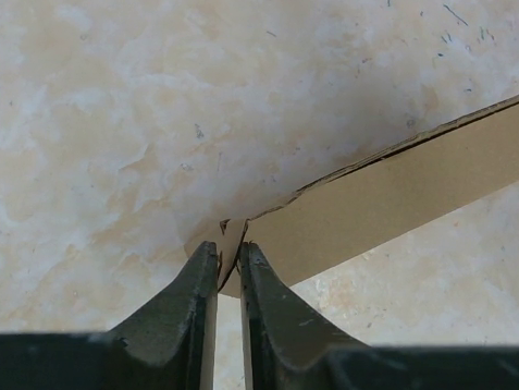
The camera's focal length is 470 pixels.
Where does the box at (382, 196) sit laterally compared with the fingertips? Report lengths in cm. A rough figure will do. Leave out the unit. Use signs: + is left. -6
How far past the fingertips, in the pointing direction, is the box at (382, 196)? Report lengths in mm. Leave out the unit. 34
